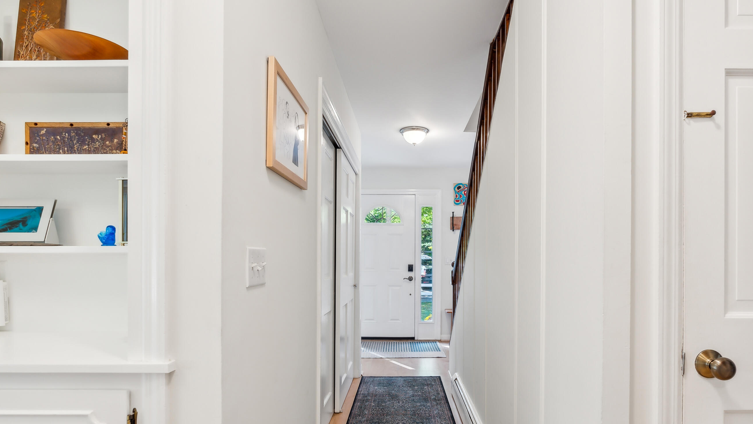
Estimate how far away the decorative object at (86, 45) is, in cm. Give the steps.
Edge pixels: (37, 43), (127, 50)
True size: about 28.2 cm
Apparent size = sqrt((127 - 37)^2 + (50 - 43)^2) = 90 px
Focal length: about 410 px
Depth = focal length * true size / apparent size = 410 * 28.2 / 90 = 128.5 cm
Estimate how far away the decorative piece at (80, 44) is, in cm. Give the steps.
Edge pixels: (41, 47), (123, 47)
True size: about 25.5 cm
Apparent size = 123 - 41 = 82 px
Depth = focal length * true size / apparent size = 410 * 25.5 / 82 = 127.5 cm
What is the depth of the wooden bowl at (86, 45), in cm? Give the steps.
Edge pixels: (36, 43), (125, 48)
True size: about 27.8 cm
Apparent size = sqrt((125 - 36)^2 + (48 - 43)^2) = 89 px
Depth = focal length * true size / apparent size = 410 * 27.8 / 89 = 128.1 cm
